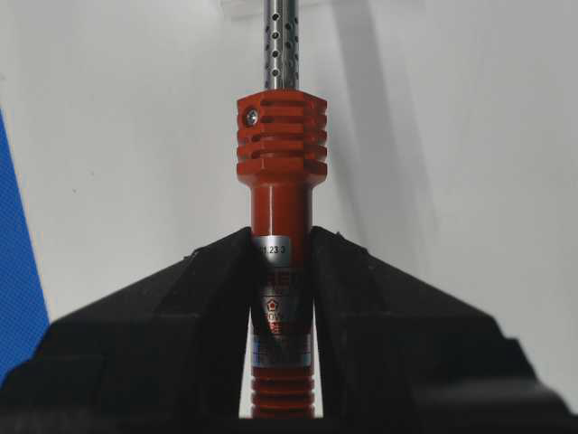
(1) Where along the depth axis is the red-orange ribbed soldering iron located at (282,208), counting from the camera?
Solution: Approximately 0.153 metres.
(2) Tell me how far into the scene pixel (405,255) sits, measured from the camera.
Solution: Approximately 0.208 metres.
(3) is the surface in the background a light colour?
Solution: yes, it's pale
(4) Estimate the camera's range to pixel (197,22).
Solution: Approximately 0.206 metres.
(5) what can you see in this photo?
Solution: a red-orange soldering iron with a perforated metal shaft, black gripper fingers, a pale surface and a strip of blue at the left edge.
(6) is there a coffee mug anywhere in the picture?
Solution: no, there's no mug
(7) Estimate how far from the lens pixel (73,257) is.
Solution: Approximately 0.211 metres.
